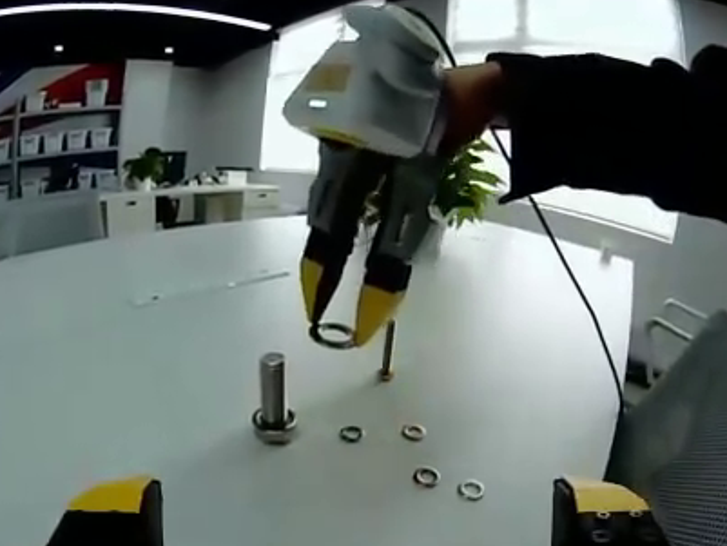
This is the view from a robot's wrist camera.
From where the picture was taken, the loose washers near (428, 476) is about 0.243 m away.
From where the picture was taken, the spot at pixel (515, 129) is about 0.250 m away.
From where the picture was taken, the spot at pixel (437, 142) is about 0.213 m away.
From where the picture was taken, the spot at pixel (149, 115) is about 4.772 m away.
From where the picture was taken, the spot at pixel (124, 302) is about 0.499 m away.
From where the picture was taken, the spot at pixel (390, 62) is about 0.152 m away.
